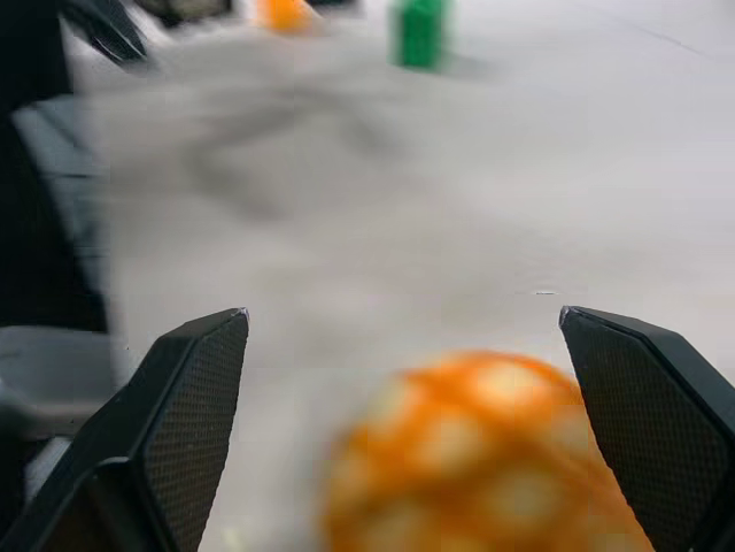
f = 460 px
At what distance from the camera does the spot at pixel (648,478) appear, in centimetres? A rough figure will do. 7 cm, roughly.
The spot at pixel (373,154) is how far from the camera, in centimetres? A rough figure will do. Looks like 25 cm.
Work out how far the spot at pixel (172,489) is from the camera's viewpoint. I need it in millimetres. I'd estimate 63 mm.
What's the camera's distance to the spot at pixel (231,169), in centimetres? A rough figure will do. 25 cm.
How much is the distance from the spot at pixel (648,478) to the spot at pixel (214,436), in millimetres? 72 mm or so.
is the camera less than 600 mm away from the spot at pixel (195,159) Yes.
